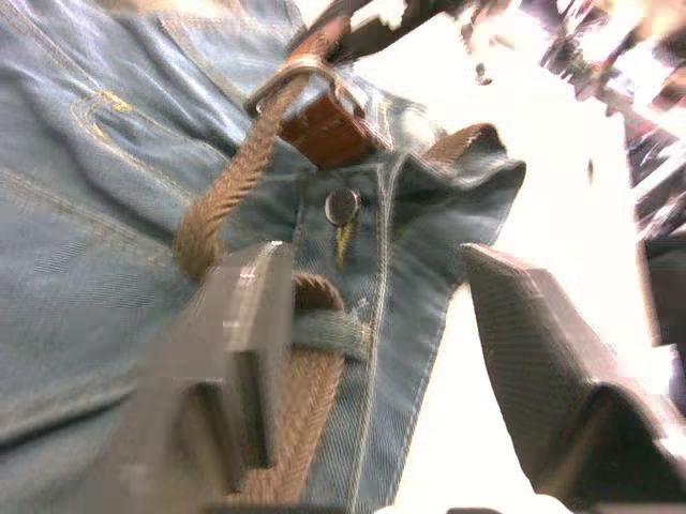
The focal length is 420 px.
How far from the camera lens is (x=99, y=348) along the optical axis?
13.8 cm

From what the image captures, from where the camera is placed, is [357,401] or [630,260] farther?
[630,260]

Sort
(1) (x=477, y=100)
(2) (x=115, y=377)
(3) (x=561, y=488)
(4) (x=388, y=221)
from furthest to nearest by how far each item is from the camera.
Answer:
(1) (x=477, y=100) → (4) (x=388, y=221) → (2) (x=115, y=377) → (3) (x=561, y=488)

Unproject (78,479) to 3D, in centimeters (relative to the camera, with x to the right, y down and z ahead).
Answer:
(-7.0, 6.1, 11.1)

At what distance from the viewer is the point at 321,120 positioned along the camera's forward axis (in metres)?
0.188

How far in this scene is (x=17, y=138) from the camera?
0.612ft

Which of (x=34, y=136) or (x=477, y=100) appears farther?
(x=477, y=100)

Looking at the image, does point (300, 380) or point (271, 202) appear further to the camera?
point (271, 202)

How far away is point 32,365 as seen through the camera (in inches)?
4.99

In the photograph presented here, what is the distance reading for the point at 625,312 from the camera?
0.299m

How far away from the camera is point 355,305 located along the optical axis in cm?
16.3

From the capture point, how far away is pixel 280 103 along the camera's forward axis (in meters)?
0.174

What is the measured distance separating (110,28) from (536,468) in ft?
1.102

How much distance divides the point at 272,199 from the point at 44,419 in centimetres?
12.8

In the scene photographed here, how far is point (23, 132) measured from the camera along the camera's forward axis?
0.189 m

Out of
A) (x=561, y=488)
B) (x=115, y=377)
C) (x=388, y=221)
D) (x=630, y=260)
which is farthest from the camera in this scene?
(x=630, y=260)

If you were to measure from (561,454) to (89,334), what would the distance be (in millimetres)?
142

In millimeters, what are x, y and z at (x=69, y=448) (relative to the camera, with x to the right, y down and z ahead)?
(-74, 54, 114)

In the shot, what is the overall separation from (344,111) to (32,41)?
0.610ft

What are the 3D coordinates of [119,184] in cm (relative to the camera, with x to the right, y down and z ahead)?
(-9.9, -3.1, 18.7)

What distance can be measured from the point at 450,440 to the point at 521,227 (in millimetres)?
193

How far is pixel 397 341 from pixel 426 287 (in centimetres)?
4.1

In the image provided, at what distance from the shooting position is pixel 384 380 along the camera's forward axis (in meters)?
0.167
